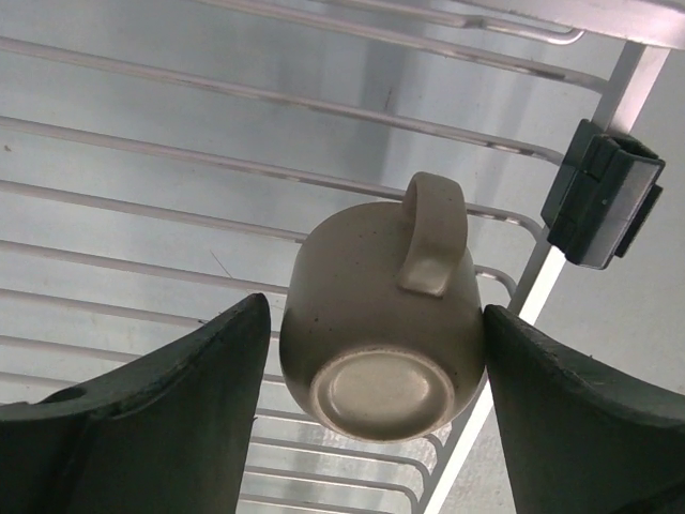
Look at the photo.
The side offset from the fingertips to the dish rack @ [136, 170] works out to 102 millimetres left.
The forward distance from the fingertips along the tool axis to the dish rack is 73 millimetres.
Seen from the wrist camera, the beige cup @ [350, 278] is offset from the fingertips by 6 millimetres left.
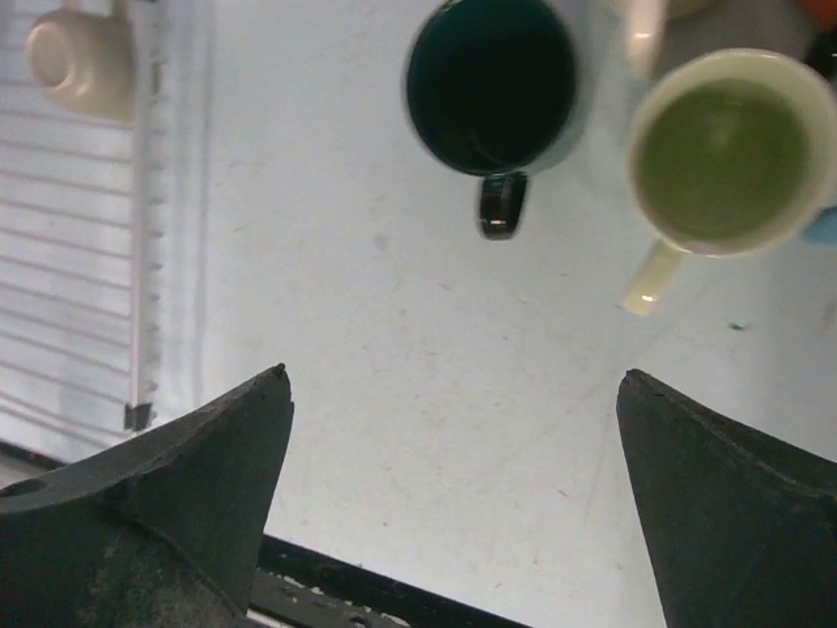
The side offset from the fingertips to the cream cup @ [730, 153] works out to 154 millimetres right.
The forward distance from the fingertips along the tool axis to the cream cup @ [730, 153] is 187 millimetres.
Seen from the wrist camera, the dark green cup @ [493, 80] is offset from the fingertips by 23 millimetres right.
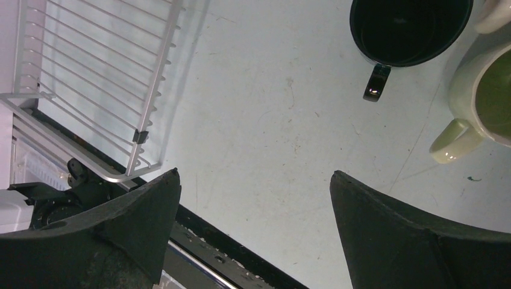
The side offset from the fingertips to the cream cup @ [481, 102] works out to 235 millimetres right.
The forward distance from the fingertips along the tool axis to the dark green cup @ [409, 29] is 191 millimetres.
Seen from the wrist camera, the dark green cup @ [409, 29] is offset from the fingertips by 166 millimetres right.
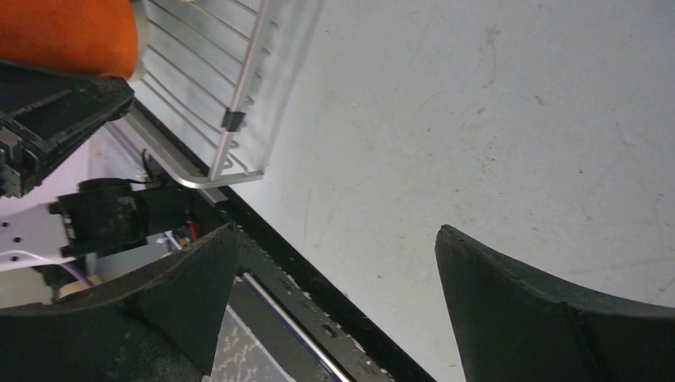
The side offset from the fingertips to the orange cup @ [64, 33] works out to 182 millimetres left.
The forward distance from the fingertips along the tool axis to the orange cup @ [64, 33] is 144 millimetres.
